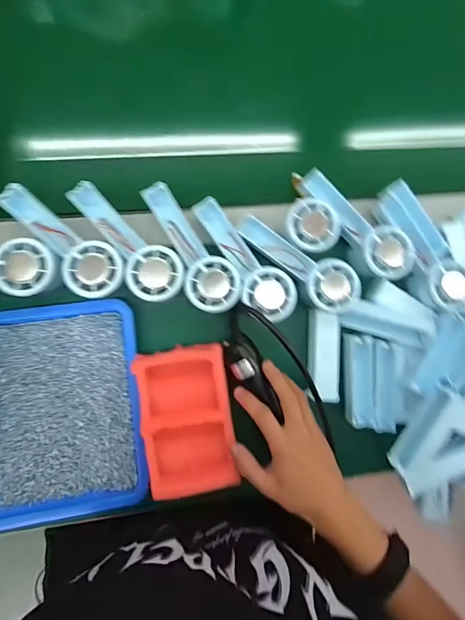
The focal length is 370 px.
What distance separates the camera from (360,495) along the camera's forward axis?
2.154ft

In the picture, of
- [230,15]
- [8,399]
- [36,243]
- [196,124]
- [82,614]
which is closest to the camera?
[82,614]

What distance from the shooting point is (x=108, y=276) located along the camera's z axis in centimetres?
37.6

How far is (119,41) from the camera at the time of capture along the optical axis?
686 mm

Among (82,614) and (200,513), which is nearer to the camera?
(82,614)

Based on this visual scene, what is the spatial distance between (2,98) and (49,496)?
606 millimetres

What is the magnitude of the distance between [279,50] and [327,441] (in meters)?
0.785

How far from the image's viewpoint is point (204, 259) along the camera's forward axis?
0.387 meters

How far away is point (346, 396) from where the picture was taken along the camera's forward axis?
1.458ft

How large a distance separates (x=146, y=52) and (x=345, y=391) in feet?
2.509

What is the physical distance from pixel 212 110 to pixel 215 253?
0.587 metres

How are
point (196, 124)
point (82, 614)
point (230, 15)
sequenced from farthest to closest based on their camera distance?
point (196, 124), point (230, 15), point (82, 614)

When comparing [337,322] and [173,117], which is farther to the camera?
[173,117]

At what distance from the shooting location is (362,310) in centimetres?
40.5

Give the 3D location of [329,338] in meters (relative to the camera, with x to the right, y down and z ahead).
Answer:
(0.115, 0.030, 0.435)

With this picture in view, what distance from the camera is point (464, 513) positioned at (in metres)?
0.443

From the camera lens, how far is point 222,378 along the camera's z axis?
412 millimetres

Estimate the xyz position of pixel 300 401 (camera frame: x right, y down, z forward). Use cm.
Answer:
(7.2, 9.3, 40.1)

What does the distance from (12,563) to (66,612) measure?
324 millimetres

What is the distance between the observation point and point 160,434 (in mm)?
438

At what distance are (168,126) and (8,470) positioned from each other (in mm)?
719

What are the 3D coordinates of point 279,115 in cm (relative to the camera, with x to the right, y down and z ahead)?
(11.3, -47.2, 82.7)
